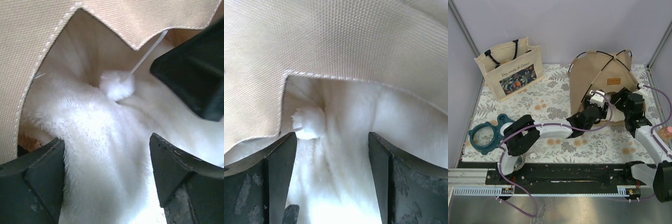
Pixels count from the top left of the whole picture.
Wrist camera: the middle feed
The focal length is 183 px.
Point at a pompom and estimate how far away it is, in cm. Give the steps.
Pixel: (308, 122)
Edges: (292, 124), (325, 121)
Size in pixels = sqrt((325 - 292)^2 + (124 - 121)^2) = 33 px
Real size ≈ 2.7 cm
Distance from the camera = focal length * real size / size in pixels = 183 * 2.7 / 33 = 15.0 cm
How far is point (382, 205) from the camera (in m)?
0.109
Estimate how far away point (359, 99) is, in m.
0.142
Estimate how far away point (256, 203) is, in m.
0.076
